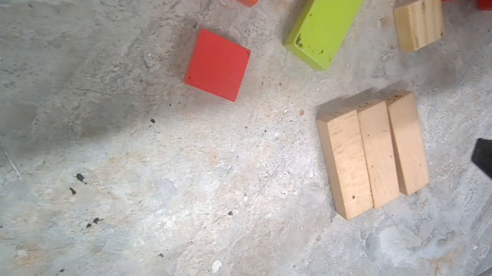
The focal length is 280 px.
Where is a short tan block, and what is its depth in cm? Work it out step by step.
Position in the image: (419, 17)
Endpoints: (413, 1), (428, 44)
Size in pixels = √((428 − 413)² + (44 − 1)²) = 46 px
Actual size ≈ 3.1 cm
Depth = focal length × actual size / size in pixels = 280 × 3.1 / 46 = 18.9 cm
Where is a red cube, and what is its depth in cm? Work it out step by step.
Position in the image: (217, 66)
Endpoints: (192, 55), (243, 75)
Size in pixels = √((243 − 192)² + (75 − 55)²) = 55 px
Actual size ≈ 3.1 cm
Depth = focal length × actual size / size in pixels = 280 × 3.1 / 55 = 15.8 cm
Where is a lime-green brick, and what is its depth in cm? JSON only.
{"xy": [332, 7], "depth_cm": 17.5}
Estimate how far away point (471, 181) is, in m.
0.269
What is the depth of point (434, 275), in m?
0.278
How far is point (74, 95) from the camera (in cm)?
15.2
